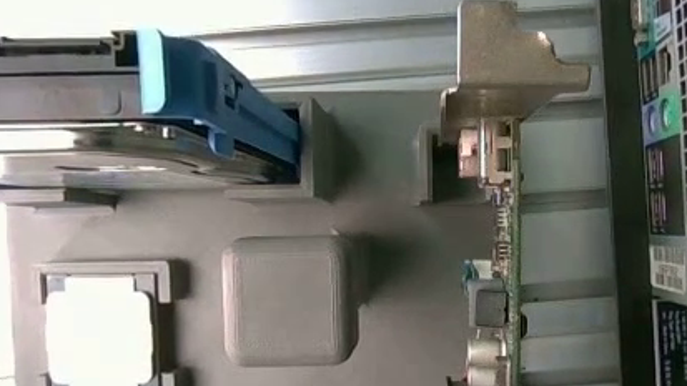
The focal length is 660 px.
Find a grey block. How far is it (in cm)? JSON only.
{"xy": [291, 295], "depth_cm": 14.5}
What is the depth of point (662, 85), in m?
0.246
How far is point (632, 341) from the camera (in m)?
0.278
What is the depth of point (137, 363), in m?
0.270
